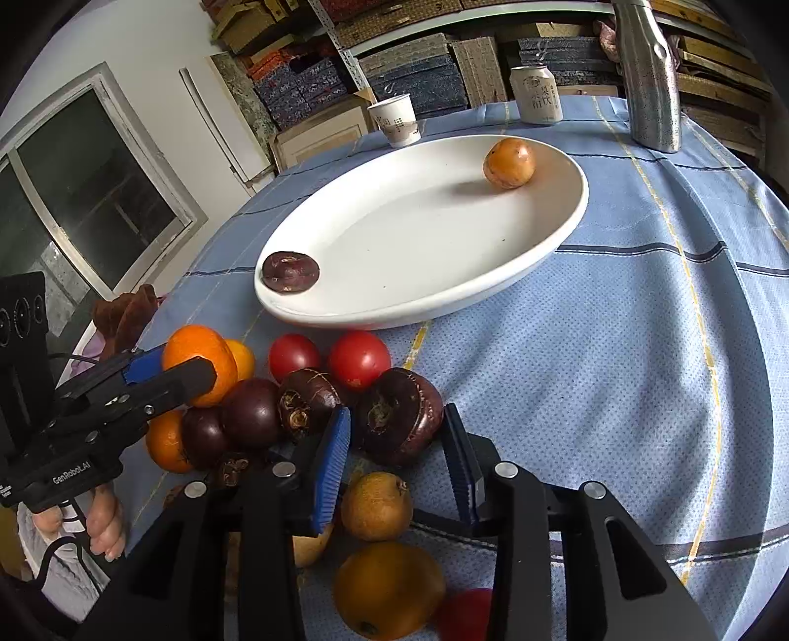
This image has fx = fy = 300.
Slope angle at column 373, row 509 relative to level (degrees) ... 5
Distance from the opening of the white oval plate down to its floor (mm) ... 32
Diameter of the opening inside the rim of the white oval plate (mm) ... 228
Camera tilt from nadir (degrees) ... 47
